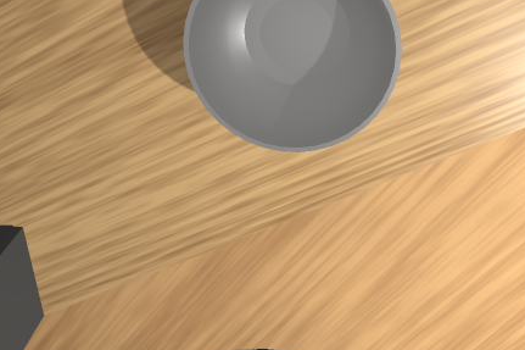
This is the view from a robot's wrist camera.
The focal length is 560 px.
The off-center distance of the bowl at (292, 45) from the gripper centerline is 14 mm to the left.
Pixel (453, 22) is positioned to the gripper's right.
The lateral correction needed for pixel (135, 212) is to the left.
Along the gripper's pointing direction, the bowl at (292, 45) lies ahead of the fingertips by 249 mm.
